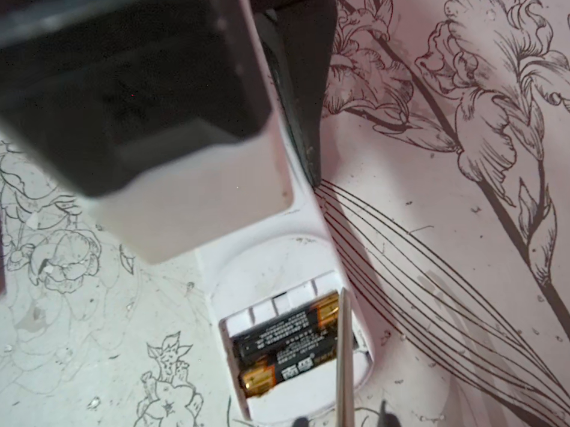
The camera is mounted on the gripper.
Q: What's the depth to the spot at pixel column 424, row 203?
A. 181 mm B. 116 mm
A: A
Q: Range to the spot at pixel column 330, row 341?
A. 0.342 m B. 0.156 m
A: B
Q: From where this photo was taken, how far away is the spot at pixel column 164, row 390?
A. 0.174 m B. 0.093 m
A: A
